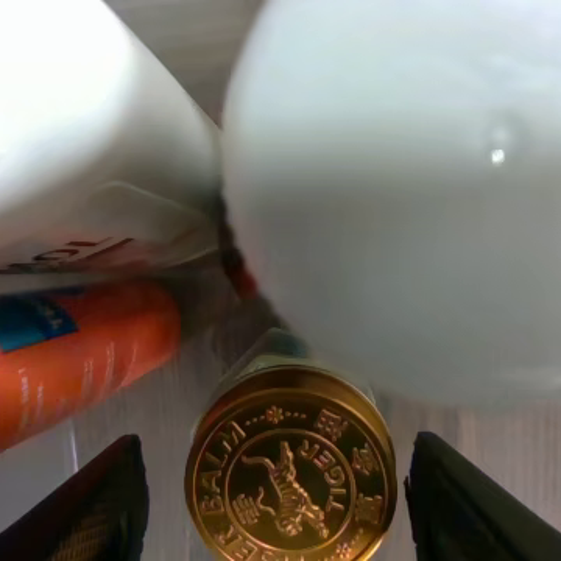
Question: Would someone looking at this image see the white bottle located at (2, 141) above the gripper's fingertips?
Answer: yes

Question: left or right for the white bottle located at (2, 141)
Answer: left

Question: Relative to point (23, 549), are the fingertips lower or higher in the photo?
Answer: higher

